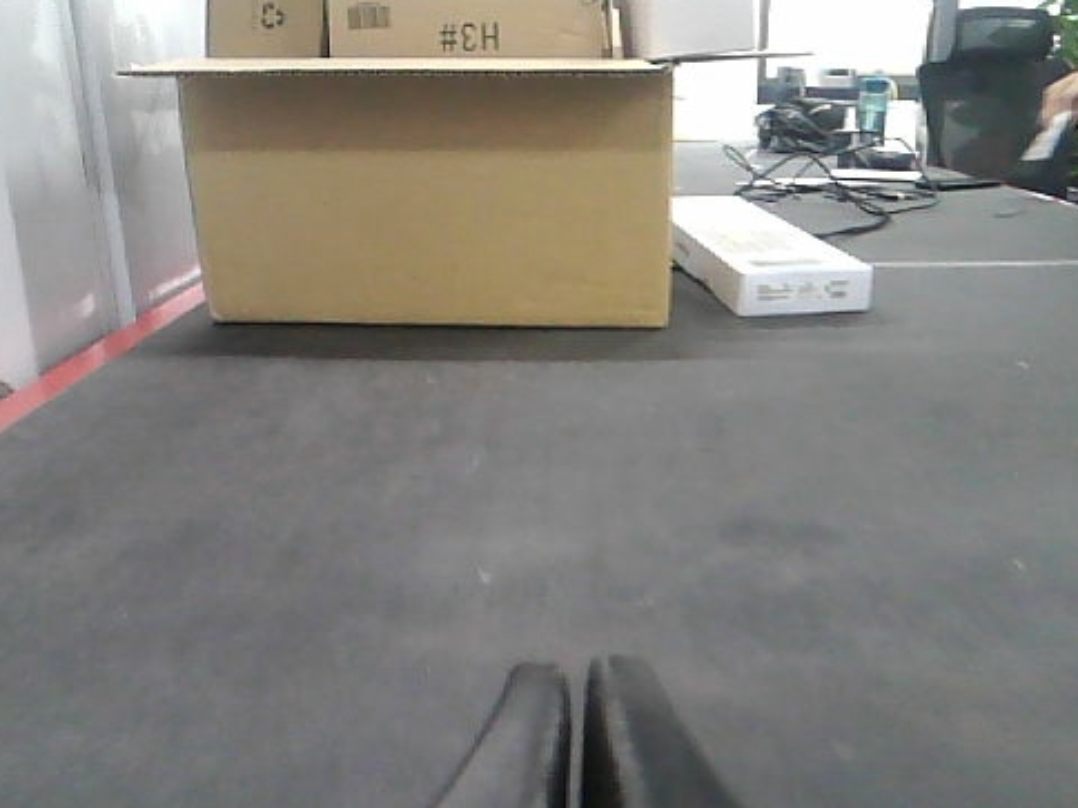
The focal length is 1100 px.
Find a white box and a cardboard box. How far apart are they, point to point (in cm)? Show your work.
White box: at (758, 263), depth ≈ 112.1 cm
Cardboard box: at (373, 190), depth ≈ 100.6 cm
Difference across the image ≈ 37.3 cm
Depth difference = 112.1 - 100.6 = 11.5 cm
Straight-line distance = sqrt(difference across the image^2 + depth difference^2) = sqrt(37.3^2 + 11.5^2) = 39.0 cm
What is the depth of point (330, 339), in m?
1.016
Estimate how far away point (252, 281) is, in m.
1.051
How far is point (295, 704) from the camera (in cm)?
45.0
